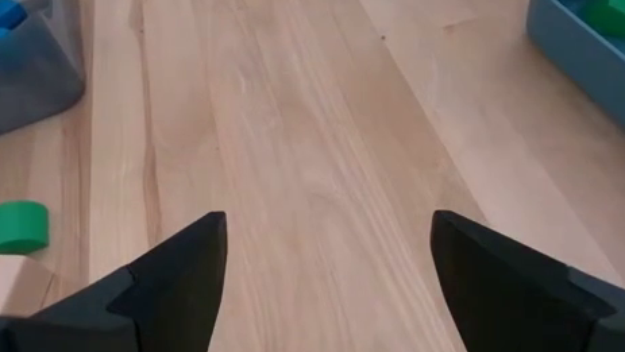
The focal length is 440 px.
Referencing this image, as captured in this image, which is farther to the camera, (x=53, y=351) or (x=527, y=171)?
(x=527, y=171)

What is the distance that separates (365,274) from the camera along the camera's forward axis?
0.245 meters

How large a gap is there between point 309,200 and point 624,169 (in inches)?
7.21

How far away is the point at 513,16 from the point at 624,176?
0.145m

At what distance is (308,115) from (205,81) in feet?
0.295

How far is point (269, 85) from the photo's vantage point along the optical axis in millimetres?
325

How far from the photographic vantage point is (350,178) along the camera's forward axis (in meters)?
0.277

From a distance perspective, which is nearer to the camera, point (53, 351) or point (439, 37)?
point (53, 351)

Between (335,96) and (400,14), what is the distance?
98 millimetres

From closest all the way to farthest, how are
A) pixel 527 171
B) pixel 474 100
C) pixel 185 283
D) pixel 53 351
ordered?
pixel 53 351, pixel 185 283, pixel 527 171, pixel 474 100

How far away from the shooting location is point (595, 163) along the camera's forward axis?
0.265m

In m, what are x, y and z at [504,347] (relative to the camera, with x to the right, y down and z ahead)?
(0.033, 0.030, 0.080)

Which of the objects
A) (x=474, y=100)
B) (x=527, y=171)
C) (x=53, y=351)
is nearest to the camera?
(x=53, y=351)

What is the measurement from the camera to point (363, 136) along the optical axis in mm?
292

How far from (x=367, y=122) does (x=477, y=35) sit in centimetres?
11.4

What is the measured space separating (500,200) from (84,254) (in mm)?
254

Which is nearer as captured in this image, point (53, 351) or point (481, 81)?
point (53, 351)

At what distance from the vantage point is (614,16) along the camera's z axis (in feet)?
0.980

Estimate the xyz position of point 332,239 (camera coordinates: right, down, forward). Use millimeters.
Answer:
(11, 36, 257)

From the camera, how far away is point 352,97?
12.21 inches

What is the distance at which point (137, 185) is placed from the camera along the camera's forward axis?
0.290 m

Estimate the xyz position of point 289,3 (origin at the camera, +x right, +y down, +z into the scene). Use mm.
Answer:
(-20, -150, 372)

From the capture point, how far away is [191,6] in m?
0.385
